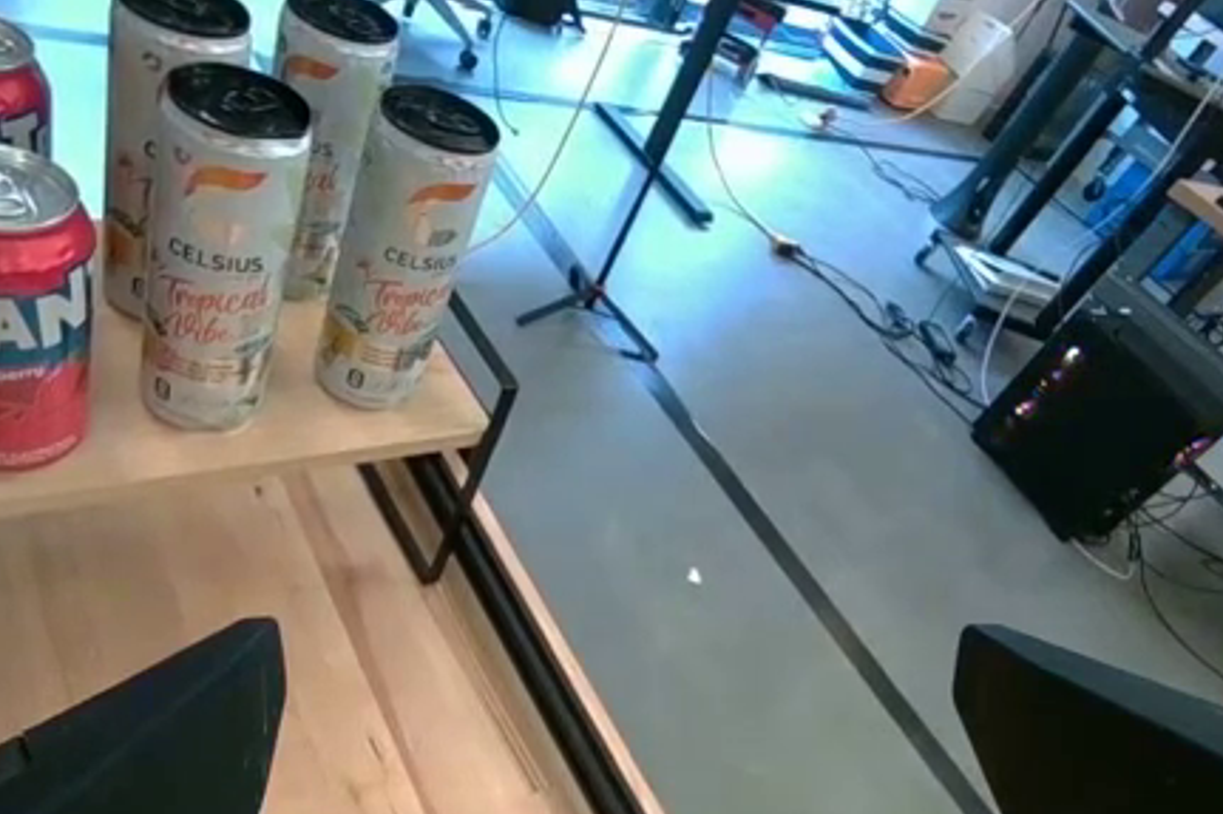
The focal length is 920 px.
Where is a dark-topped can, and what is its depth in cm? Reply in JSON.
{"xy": [429, 154], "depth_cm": 38.8}
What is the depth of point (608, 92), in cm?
364.3
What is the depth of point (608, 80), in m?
3.736
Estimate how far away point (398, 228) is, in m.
0.413
